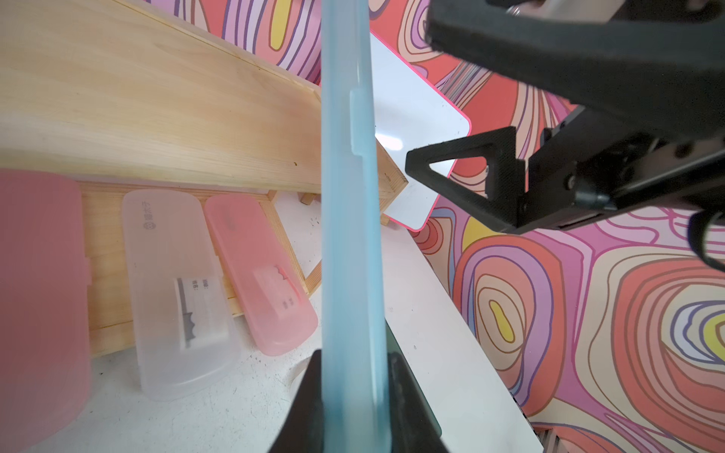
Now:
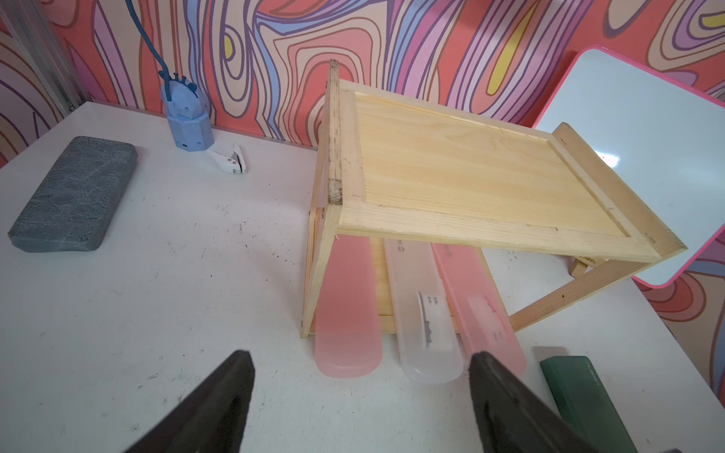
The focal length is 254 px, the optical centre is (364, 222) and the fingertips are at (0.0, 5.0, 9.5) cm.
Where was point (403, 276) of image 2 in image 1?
[150, 262]
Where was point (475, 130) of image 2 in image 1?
[217, 55]
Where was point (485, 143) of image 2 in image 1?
[228, 71]
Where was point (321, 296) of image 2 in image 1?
out of view
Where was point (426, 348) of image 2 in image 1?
[185, 349]
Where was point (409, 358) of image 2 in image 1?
[153, 371]
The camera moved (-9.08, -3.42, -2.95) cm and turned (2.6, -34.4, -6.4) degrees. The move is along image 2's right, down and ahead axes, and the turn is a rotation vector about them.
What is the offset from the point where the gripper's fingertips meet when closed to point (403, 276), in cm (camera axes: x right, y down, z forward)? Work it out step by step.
Match in image 1: (150, 262)
Lens distortion: small
Corrected for the turn = (150, 262) rotated by (-2.6, 34.4, 6.4) degrees = (335, 252)
Disparity in x = 335 - 403 = -68 px
Pixels from centre = 335 - 364 = -29 px
Depth = (focal length * move right - pixels from centre * move ahead) / disparity = (254 * (-9.08) - (-29) * (-2.95)) / (-68) = (-2306.32 - 85.55) / (-68) = -2391.87 / (-68) = 35.2 cm
Right of the camera: about 5.4 cm
Down from the camera: about 7.0 cm
From the fingertips = (right, down, depth) - fingertips = (5.4, 7.0, 35.2) - (0.0, 5.0, 9.5) = (5.4, 2.0, 25.7) cm
Would the fingertips close on that exact spot? no
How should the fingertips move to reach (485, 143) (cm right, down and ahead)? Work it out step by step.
Match in image 1: (228, 71)
Lens distortion: small
Corrected for the turn = (228, 71) rotated by (-2.6, 34.4, 6.4) degrees = (407, 96)
Disparity in x = 407 - 485 = -78 px
Pixels from centre = 407 - 364 = 43 px
Depth = (focal length * move right - pixels from centre * move ahead) / disparity = (254 * (-9.08) - 43 * (-2.95)) / (-78) = (-2306.32 - (-126.85)) / (-78) = -2179.47 / (-78) = 27.9 cm
Right of the camera: about 13.3 cm
Down from the camera: about -8.2 cm
From the fingertips = (right, down, depth) - fingertips = (13.3, -8.2, 27.9) - (0.0, 5.0, 9.5) = (13.3, -13.2, 18.4) cm
Would the fingertips close on that exact spot? no
